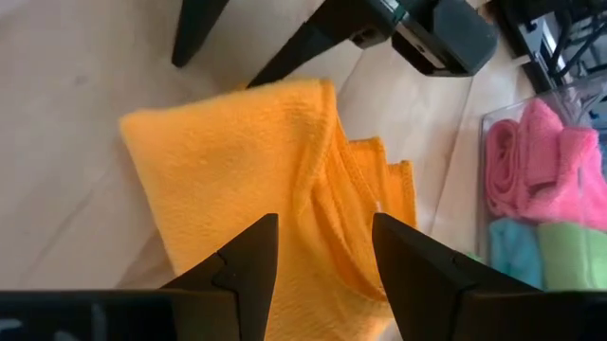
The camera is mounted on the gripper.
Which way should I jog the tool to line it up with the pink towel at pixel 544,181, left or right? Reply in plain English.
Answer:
To reach the pink towel at pixel 544,181, the hand has to go right.
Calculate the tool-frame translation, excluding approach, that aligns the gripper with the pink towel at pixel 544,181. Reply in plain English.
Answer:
To center the pink towel at pixel 544,181 on the tool axis, the gripper moves 20.2 cm to the right and 4.5 cm down.
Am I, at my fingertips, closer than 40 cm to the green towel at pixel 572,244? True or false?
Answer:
true
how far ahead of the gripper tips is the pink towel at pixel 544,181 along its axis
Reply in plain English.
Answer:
The forward offset of the pink towel at pixel 544,181 from the gripper's fingertips along the gripper's pointing direction is 15.0 cm.
